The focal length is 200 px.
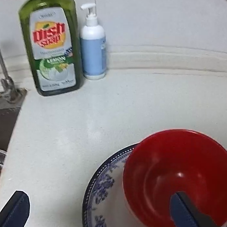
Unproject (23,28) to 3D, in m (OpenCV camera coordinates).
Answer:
(-0.163, -0.165, 0.326)

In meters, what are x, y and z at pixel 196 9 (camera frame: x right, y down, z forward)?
(0.219, -0.277, 0.443)

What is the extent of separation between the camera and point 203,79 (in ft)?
1.672

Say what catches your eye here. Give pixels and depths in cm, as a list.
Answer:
- red bowl (180, 179): 21.8 cm
- blue-patterned plate (102, 211): 21.9 cm

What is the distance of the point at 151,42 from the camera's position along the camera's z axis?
1.648 ft

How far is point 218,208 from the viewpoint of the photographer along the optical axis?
0.168 metres

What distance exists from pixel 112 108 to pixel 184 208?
0.320 meters

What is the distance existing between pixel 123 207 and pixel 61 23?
323 millimetres

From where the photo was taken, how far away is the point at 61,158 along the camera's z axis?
30.5cm

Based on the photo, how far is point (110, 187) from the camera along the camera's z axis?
0.808 feet

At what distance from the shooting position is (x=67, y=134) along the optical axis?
346mm

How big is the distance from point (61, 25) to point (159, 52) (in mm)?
282

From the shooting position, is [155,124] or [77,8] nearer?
[155,124]

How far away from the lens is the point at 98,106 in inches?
16.02

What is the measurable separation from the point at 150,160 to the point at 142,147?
0.019m

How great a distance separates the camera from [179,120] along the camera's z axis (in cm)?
38.0

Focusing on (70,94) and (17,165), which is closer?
(17,165)

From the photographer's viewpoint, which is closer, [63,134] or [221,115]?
[63,134]
